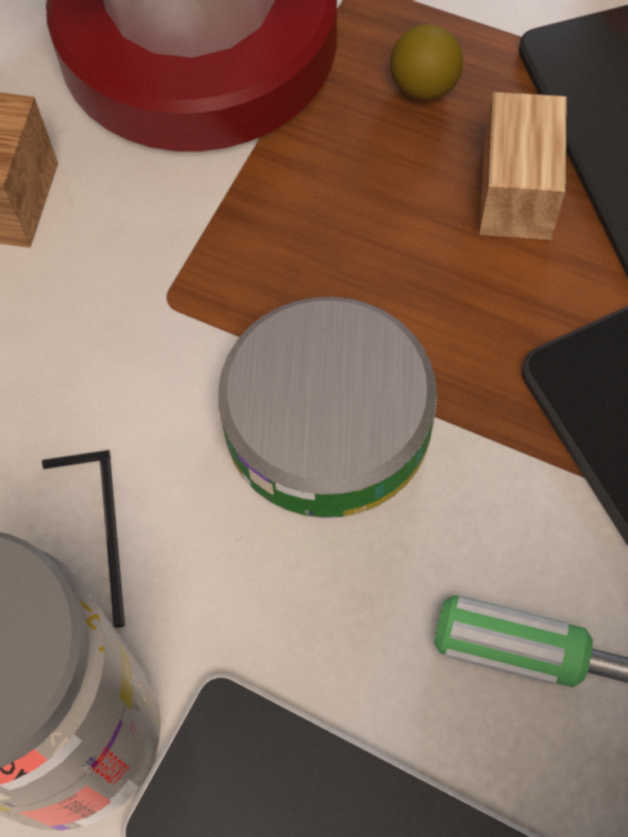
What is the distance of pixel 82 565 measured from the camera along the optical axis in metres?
0.457

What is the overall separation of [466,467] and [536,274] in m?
0.098

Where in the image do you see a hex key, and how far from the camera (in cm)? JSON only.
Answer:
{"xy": [108, 521], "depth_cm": 46.0}

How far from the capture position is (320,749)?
41.8 cm

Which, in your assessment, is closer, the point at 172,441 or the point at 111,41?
the point at 172,441

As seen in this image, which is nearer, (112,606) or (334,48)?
(112,606)

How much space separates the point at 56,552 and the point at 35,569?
14.9 cm

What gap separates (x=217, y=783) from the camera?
0.413 metres

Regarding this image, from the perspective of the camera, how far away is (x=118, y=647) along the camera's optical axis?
0.354 m

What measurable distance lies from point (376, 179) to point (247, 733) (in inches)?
10.01

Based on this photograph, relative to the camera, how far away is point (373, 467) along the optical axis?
0.434 m

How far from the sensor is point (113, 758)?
0.364 meters

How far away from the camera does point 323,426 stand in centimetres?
44.1

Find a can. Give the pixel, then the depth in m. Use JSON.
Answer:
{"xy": [327, 406], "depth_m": 0.444}

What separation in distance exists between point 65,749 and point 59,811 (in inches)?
2.56

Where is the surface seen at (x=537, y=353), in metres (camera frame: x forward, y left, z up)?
(0.482, -0.093, 0.027)

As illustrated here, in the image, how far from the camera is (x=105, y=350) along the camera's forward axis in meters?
0.497

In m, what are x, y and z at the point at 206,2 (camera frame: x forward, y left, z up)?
(0.491, 0.045, 0.176)

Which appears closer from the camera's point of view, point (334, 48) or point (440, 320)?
point (440, 320)
